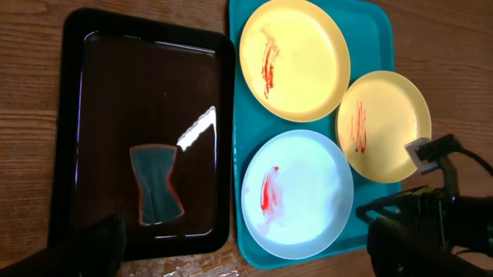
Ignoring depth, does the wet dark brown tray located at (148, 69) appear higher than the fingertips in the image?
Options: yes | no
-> yes
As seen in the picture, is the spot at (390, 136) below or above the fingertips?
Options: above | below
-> above
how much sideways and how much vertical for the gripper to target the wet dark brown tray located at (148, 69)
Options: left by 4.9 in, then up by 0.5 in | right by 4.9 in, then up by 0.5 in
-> left by 4.9 in, then up by 0.5 in
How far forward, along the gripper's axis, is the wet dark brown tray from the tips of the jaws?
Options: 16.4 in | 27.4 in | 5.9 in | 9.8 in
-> 9.8 in
